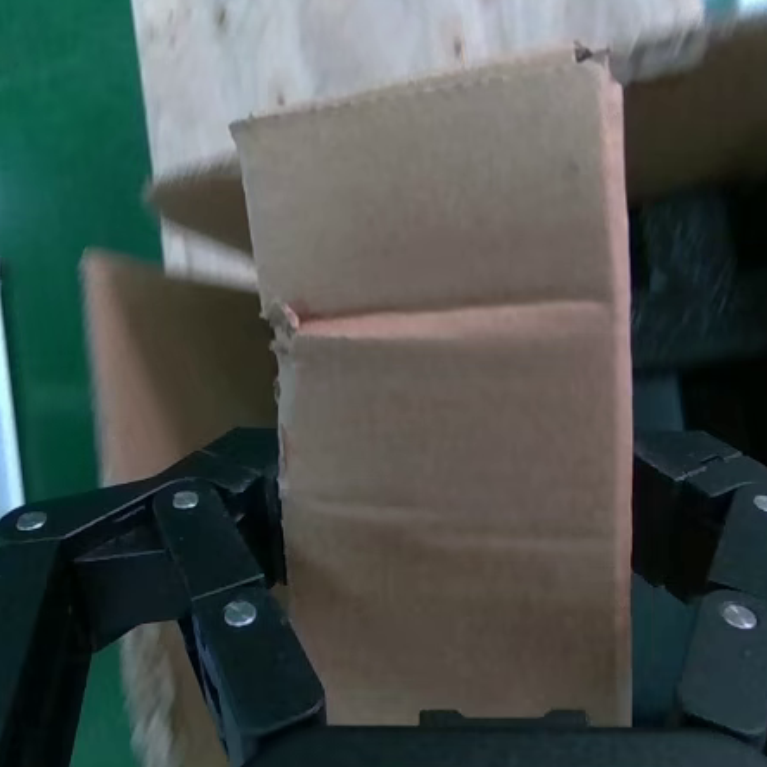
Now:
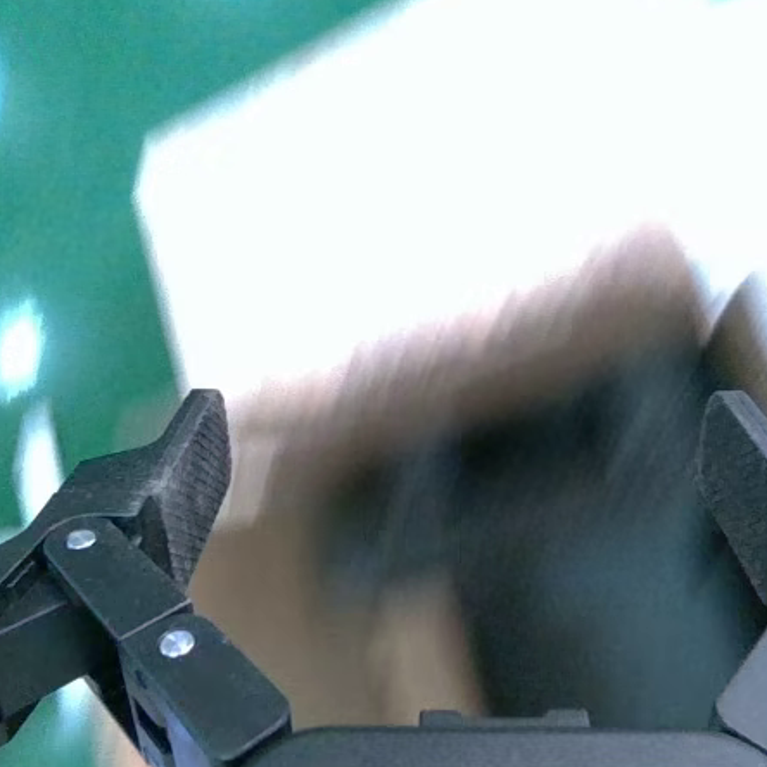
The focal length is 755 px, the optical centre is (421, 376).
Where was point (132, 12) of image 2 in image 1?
out of view
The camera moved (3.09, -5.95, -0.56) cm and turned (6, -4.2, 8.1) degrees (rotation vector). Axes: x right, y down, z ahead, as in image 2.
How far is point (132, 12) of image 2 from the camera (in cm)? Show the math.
Same point in image 1: out of view, so can't triangulate
Depth ≈ 52.9 cm
